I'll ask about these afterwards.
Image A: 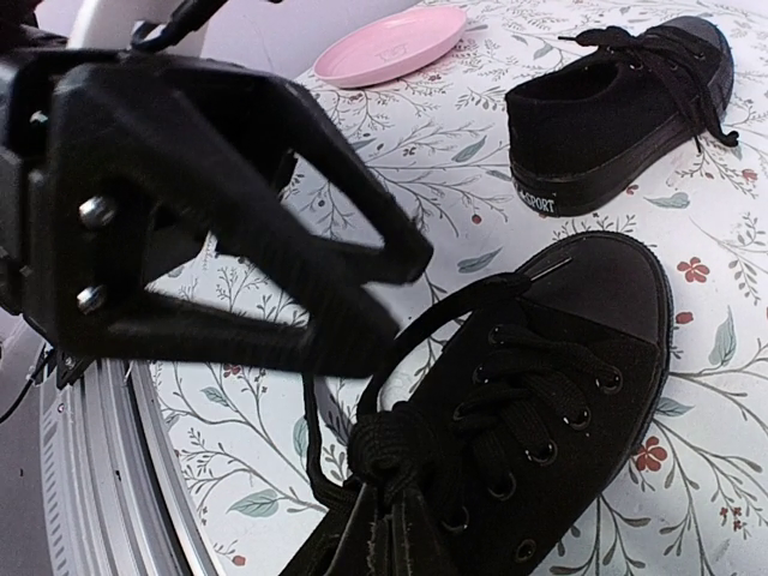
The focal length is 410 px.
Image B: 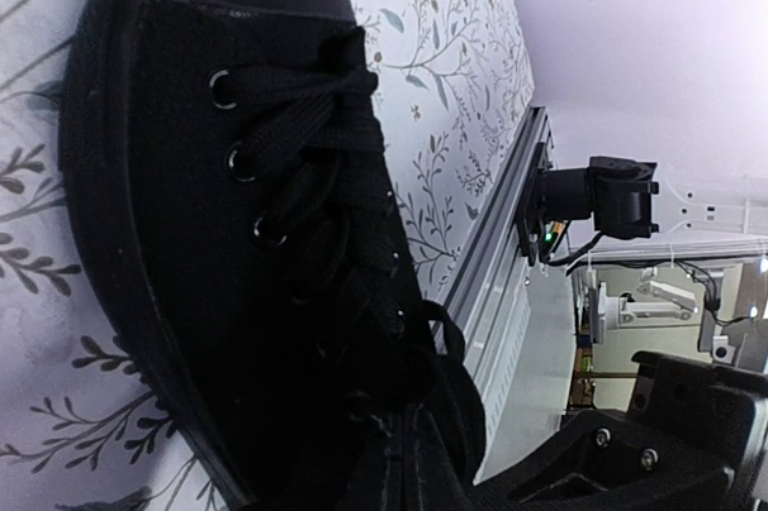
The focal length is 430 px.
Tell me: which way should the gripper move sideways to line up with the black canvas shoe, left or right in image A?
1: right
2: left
1
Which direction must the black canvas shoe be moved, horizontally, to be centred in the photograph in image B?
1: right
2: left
1
